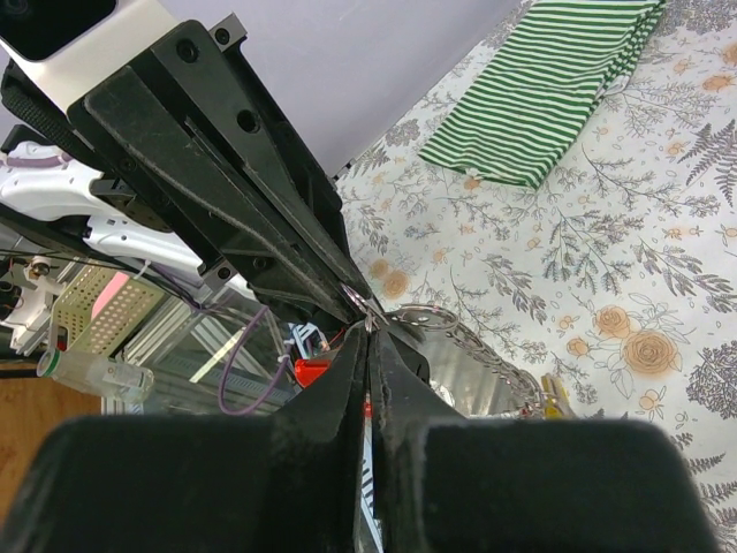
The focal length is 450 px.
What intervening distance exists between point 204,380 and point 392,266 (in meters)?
0.40

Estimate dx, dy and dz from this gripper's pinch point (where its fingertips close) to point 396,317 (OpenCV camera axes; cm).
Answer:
(0.9, -0.6, 1.5)

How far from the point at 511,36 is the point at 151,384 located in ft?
2.65

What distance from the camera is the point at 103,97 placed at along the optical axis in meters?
0.16

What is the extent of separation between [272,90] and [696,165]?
0.56m

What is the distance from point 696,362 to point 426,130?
45.9 centimetres

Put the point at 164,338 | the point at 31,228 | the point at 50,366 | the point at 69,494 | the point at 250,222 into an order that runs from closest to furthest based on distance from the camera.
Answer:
the point at 69,494 < the point at 250,222 < the point at 31,228 < the point at 50,366 < the point at 164,338

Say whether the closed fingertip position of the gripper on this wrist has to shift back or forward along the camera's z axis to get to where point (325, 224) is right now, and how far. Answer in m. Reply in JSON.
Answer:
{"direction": "forward", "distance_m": 0.064}

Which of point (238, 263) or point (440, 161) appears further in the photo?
point (440, 161)

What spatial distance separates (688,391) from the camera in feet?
1.17

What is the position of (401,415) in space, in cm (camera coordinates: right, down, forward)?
(0.5, 2.3, 7.9)

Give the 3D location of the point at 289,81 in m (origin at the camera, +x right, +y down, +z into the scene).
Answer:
(-0.126, -0.305, 0.683)

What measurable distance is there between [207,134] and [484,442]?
0.17 meters

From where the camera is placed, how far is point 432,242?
1.879 ft

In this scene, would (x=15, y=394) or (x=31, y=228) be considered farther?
(x=15, y=394)

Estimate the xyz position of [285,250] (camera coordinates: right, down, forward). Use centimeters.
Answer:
(-3.0, -1.1, 15.5)

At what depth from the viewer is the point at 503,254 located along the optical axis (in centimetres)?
50.6

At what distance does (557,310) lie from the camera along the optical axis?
0.44 m

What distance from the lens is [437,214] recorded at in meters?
0.59

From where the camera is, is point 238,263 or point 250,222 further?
point 238,263

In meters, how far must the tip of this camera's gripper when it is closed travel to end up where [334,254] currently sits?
0.03

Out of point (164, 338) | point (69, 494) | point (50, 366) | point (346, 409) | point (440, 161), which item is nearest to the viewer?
point (69, 494)

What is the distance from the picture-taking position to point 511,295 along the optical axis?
0.48m

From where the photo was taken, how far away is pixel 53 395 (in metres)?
1.97

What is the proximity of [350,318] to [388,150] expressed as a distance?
1.918ft

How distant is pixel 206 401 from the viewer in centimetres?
74.1

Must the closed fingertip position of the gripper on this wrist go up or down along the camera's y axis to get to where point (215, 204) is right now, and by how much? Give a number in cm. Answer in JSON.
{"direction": "up", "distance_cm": 4.6}
